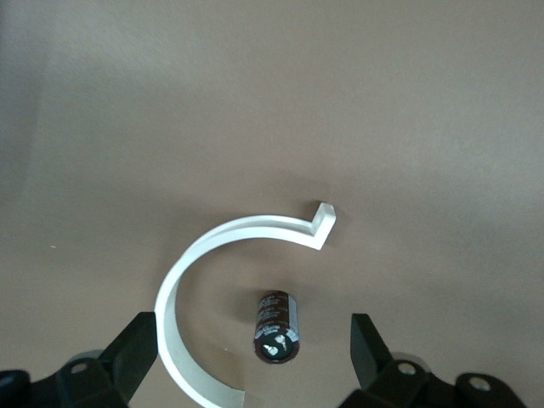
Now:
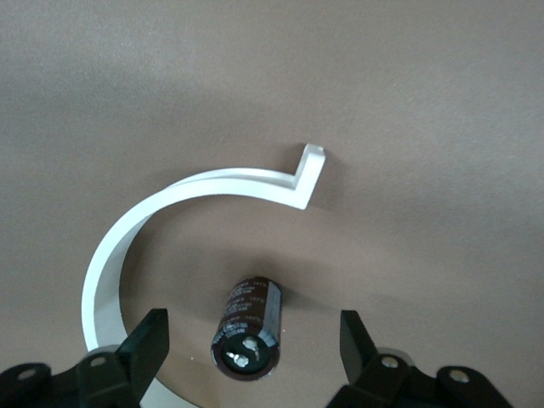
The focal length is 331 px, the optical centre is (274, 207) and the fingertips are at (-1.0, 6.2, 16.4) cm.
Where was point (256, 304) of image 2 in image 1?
[282, 312]
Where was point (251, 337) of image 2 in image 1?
[281, 335]
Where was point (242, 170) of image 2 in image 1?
[269, 217]
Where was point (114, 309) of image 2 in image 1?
[172, 313]
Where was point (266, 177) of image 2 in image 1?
[289, 223]
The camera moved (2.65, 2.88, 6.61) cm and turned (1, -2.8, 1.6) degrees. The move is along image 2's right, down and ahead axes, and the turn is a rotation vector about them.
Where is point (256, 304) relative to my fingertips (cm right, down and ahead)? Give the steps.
Same point in image 1: (282, 312)
Lens distortion: small
With the camera's turn undone = (282, 312) rotated by (-1, 2.8, -1.6) degrees = (301, 318)
Disparity in x = 301 - 256 = 45 px
Pixels from centre = 301 - 274 = 27 px
Depth = (focal length * move right - pixels from centre * move ahead) / disparity = (331 * 2.65 - 27 * 6.61) / 45 = (877.15 - 178.47) / 45 = 698.68 / 45 = 15.5 cm
Right of the camera = (x - centre x) * depth / focal length = (256 - 274) * 15.5 / 331 = -0.8 cm
Down from the camera = (y - centre y) * depth / focal length = (304 - 207) * 15.5 / 331 = 4.5 cm
From the fingertips = (right, down, depth) - fingertips = (-0.8, 4.5, 15.5) - (-1.0, 6.2, 16.4) = (0.2, -1.7, -0.9) cm
Between the fingers? maybe
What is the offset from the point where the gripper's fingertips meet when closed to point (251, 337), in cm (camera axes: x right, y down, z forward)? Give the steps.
Same point in image 1: (281, 335)
Lens distortion: small
With the camera's turn undone = (281, 335) rotated by (-1, 2.8, -1.6) degrees = (301, 342)
Disparity in x = 301 - 251 = 50 px
Pixels from centre = 301 - 274 = 27 px
Depth = (focal length * move right - pixels from centre * move ahead) / disparity = (331 * 2.65 - 27 * 6.61) / 50 = (877.15 - 178.47) / 50 = 698.68 / 50 = 14.0 cm
Right of the camera = (x - centre x) * depth / focal length = (251 - 274) * 14.0 / 331 = -1.0 cm
Down from the camera = (y - centre y) * depth / focal length = (337 - 207) * 14.0 / 331 = 5.5 cm
From the fingertips = (right, down, depth) - fingertips = (-1.0, 5.5, 14.0) - (-1.0, 6.2, 16.4) = (0.0, -0.7, -2.4) cm
Between the fingers? yes
